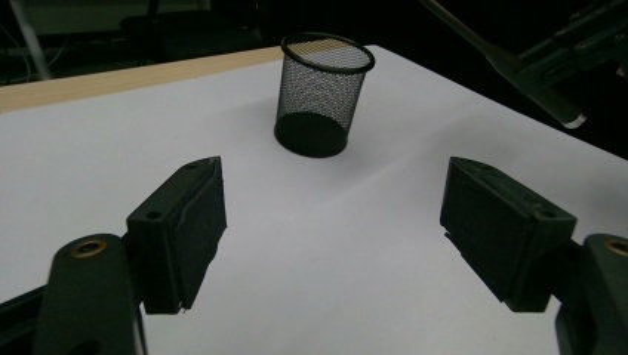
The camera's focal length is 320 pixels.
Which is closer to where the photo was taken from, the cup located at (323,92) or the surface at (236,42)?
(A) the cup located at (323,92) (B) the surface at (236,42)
A
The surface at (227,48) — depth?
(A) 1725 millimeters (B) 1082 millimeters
B
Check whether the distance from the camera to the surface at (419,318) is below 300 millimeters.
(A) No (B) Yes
B
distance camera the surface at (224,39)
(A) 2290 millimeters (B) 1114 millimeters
B
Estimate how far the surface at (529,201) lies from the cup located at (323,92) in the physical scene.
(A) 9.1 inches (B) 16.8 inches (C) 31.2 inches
A
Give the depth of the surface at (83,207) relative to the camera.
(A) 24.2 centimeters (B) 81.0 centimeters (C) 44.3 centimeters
A
